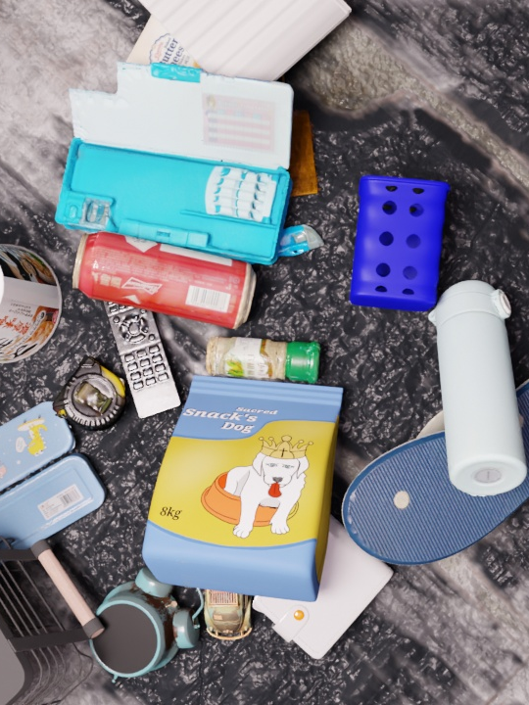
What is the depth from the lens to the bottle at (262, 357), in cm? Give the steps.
Edge pixels: (206, 355), (319, 363)
True size parallel to the image plane ~ 11.2 cm
Apparent size = sqrt((319 - 206)**2 + (363 - 355)**2) = 113 px
Focal length ~ 900 px
Depth = focal length * true size / apparent size = 900 * 11.2 / 113 = 89.2 cm
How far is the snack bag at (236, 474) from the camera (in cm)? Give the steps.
Edge pixels: (254, 380), (229, 592)
True size parallel to the image plane ~ 20.0 cm
Apparent size = sqrt((254 - 229)**2 + (592 - 380)**2) = 213 px
Depth = focal length * true size / apparent size = 900 * 20.0 / 213 = 84.5 cm
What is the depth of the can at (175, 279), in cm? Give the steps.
Edge pixels: (75, 260), (253, 298)
True size parallel to the image plane ~ 17.6 cm
Apparent size = sqrt((253 - 75)**2 + (298 - 260)**2) = 182 px
Depth = focal length * true size / apparent size = 900 * 17.6 / 182 = 87.0 cm
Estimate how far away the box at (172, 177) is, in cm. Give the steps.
Edge pixels: (69, 145), (291, 183)
True size parallel to the image plane ~ 22.1 cm
Apparent size = sqrt((291 - 69)**2 + (183 - 145)**2) = 225 px
Depth = focal length * true size / apparent size = 900 * 22.1 / 225 = 88.4 cm
